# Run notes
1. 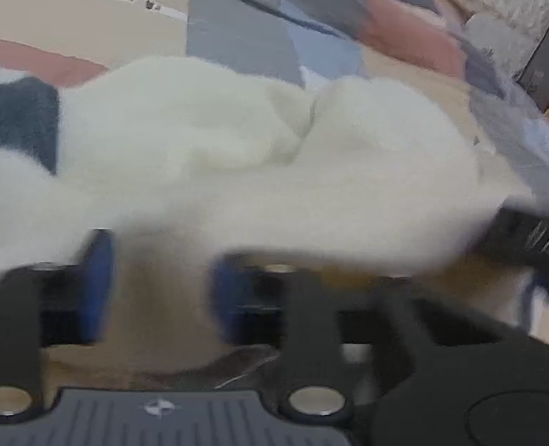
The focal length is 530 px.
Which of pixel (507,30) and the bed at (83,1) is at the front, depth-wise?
It's the bed at (83,1).

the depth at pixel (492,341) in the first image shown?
Its depth is about 8.4 centimetres.

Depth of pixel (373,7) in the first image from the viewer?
Around 90.1 centimetres.

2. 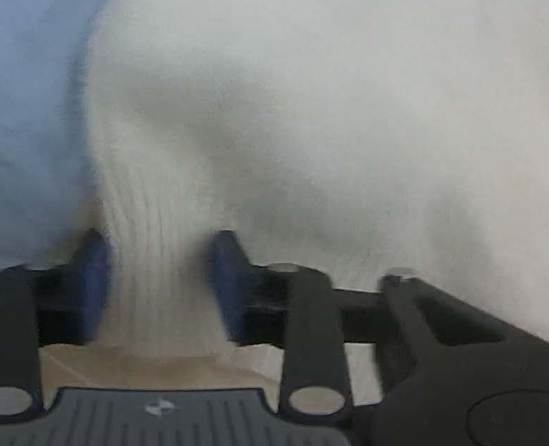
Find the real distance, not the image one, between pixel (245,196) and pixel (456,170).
About 8.7 centimetres.

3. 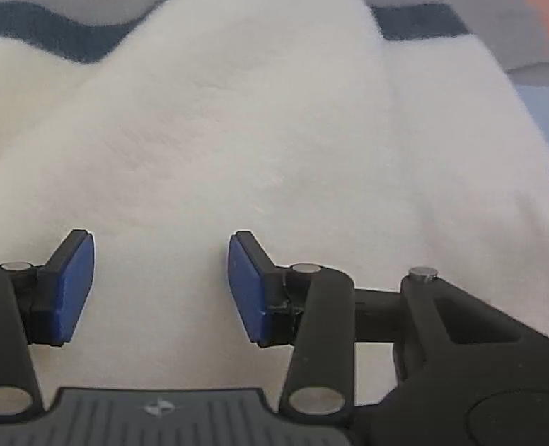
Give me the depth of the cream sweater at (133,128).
The cream sweater at (133,128) sits about 18.6 centimetres away.

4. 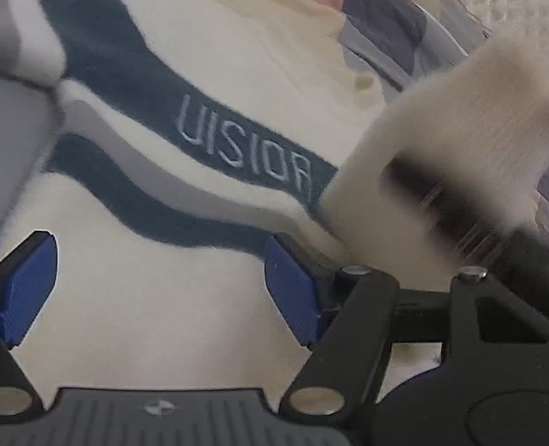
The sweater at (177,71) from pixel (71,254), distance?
I get 22.0 centimetres.

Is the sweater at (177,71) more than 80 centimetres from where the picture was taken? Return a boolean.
false

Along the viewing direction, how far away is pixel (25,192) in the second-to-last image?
I'd estimate 16.4 centimetres.

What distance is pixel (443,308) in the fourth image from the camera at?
Depth: 10.1 centimetres.

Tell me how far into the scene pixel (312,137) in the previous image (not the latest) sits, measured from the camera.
That's 21.1 centimetres.

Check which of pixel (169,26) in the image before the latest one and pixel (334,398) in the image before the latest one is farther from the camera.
Pixel (169,26) in the image before the latest one is the more distant one.

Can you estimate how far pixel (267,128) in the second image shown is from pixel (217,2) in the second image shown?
4.4 centimetres or so.

